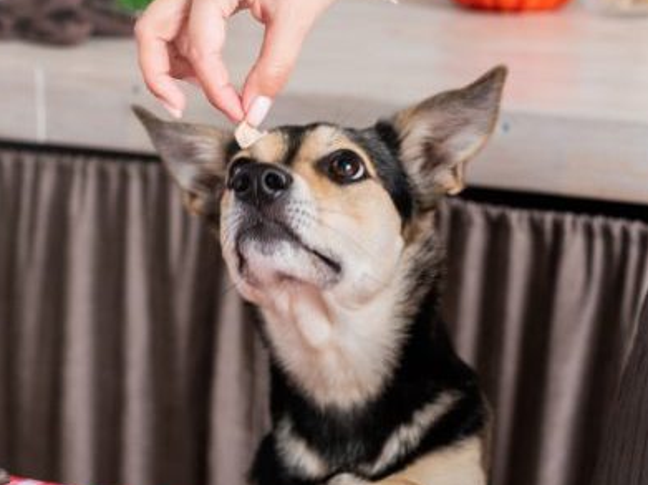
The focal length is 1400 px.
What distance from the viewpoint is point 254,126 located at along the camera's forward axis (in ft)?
3.49

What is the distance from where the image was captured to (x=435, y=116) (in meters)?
1.32

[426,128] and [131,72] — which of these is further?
[131,72]

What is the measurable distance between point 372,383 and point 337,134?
9.2 inches

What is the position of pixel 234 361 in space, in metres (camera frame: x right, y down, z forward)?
(-0.12, 0.17, 1.96)

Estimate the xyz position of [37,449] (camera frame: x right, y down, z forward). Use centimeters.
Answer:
(-42, 31, 210)

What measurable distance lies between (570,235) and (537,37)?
0.48 meters

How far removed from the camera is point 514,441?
1.87m

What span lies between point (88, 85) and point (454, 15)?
694 millimetres

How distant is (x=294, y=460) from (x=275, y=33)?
0.44m

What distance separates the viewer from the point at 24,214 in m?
2.01

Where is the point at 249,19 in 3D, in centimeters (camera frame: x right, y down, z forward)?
(-12, -37, 233)

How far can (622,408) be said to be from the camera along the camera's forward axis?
120 centimetres

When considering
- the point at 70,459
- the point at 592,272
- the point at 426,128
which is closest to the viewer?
the point at 426,128

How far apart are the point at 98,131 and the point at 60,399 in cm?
42

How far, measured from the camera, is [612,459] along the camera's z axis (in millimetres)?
1211

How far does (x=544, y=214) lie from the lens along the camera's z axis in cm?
174

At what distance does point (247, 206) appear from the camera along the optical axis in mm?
1191

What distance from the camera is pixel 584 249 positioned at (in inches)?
68.1

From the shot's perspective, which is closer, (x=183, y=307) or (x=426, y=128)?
(x=426, y=128)

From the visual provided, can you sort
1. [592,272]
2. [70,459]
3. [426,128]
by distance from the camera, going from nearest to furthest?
[426,128] < [592,272] < [70,459]

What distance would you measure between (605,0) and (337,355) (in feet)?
3.77

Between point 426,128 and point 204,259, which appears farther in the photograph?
point 204,259
